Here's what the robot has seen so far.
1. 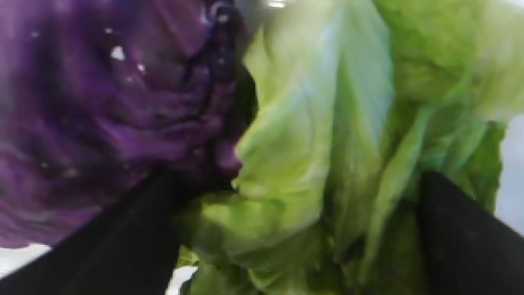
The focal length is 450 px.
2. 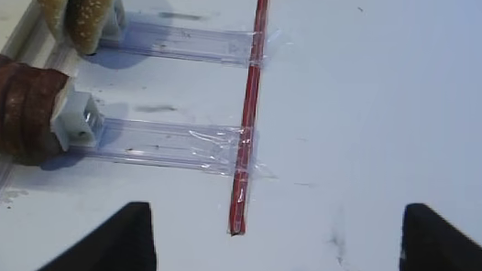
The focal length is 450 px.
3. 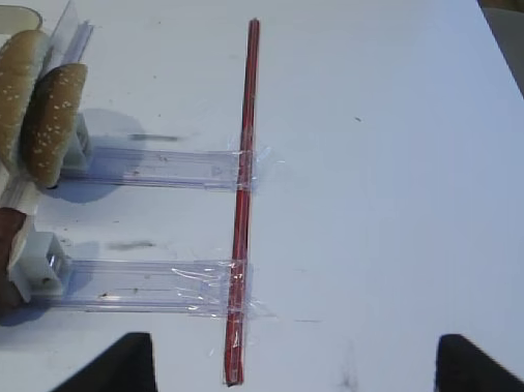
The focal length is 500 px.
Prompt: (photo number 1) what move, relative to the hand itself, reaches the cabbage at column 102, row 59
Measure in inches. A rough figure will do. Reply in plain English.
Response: 2 inches left, 2 inches up and 0 inches back from the fingertips.

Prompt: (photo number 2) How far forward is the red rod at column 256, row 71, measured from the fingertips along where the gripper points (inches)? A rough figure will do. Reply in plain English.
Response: 11 inches along the approach axis.

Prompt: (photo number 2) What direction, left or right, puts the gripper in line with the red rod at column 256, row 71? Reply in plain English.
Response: Pretty sure it's left.

